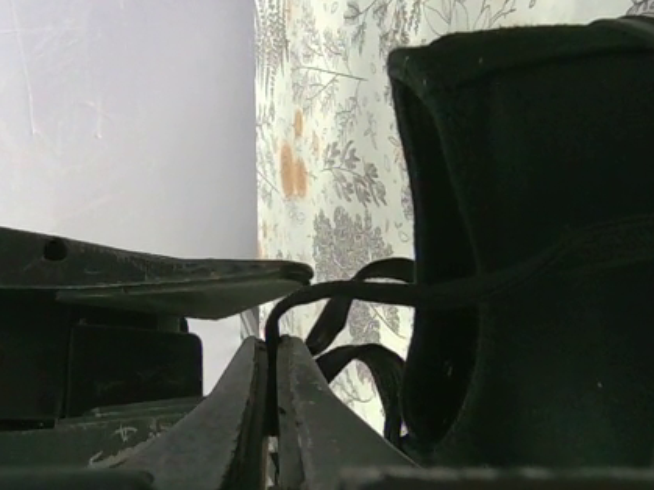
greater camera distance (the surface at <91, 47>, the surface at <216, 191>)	The surface at <216, 191>
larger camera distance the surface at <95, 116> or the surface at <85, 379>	The surface at <95, 116>
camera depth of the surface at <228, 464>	75 millimeters
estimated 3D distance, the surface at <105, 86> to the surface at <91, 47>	40 millimeters
